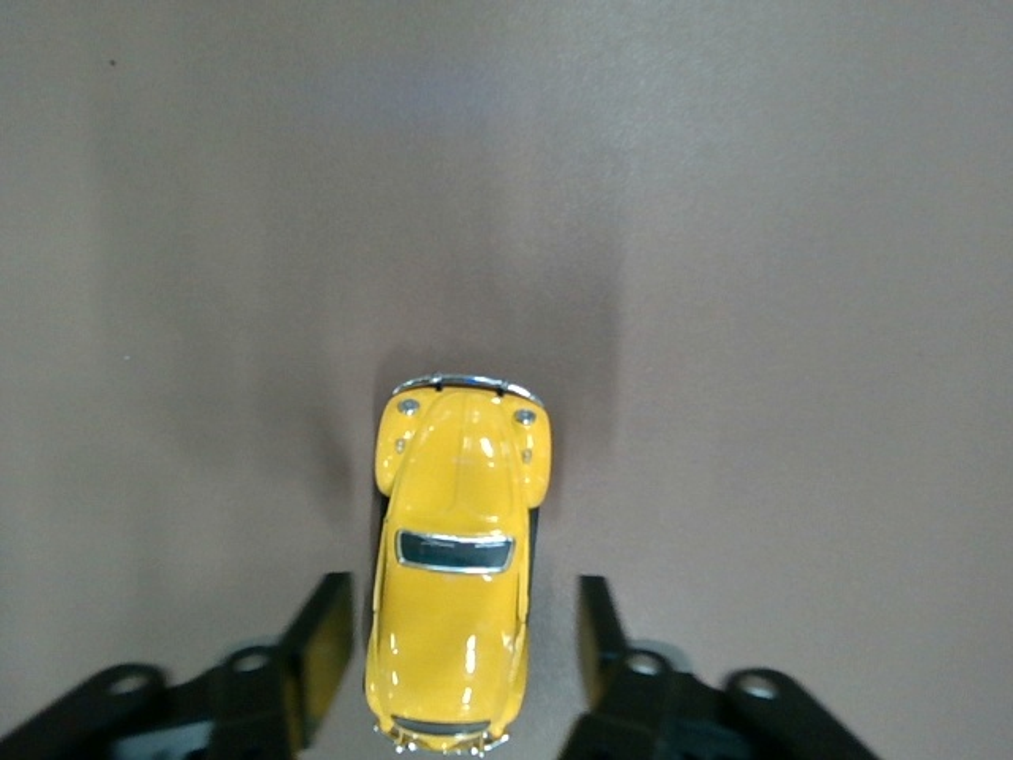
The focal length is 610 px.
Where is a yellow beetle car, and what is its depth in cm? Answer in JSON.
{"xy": [462, 439], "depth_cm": 15.2}
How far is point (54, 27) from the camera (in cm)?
15.5
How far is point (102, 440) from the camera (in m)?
0.169
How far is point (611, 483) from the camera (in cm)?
17.8
